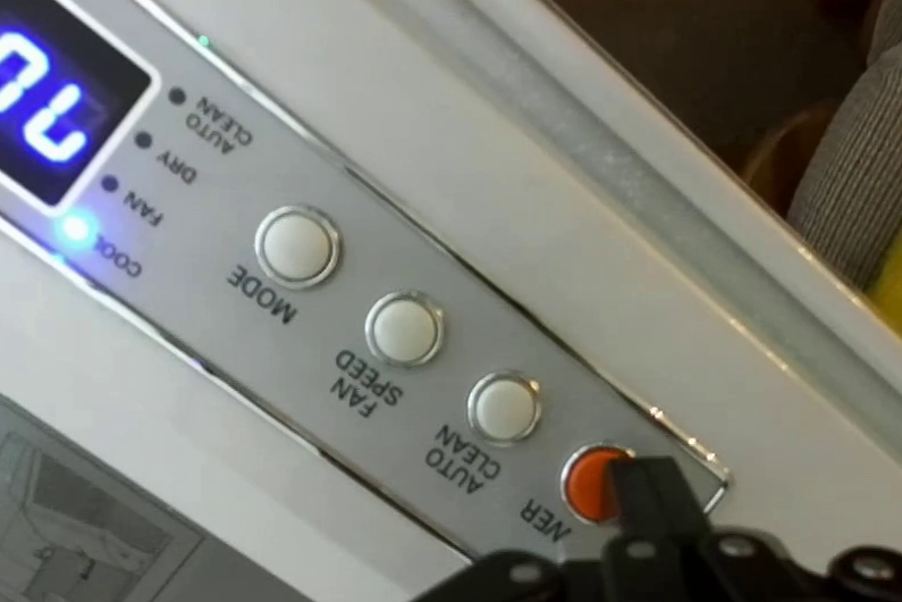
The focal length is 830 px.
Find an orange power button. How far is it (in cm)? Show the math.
Pixel: (590, 484)
Edges: (582, 518), (602, 444)
Size in pixels = √((602 - 582)² + (518 - 444)²) = 77 px
True size ≈ 1.6 cm
Distance = focal length · true size / size in pixels = 830 · 1.6 / 77 = 17.2 cm
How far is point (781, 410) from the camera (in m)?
0.181
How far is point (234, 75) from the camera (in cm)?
15.1
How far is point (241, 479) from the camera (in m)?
0.164
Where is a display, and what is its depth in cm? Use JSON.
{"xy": [2, 90], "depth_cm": 14.6}
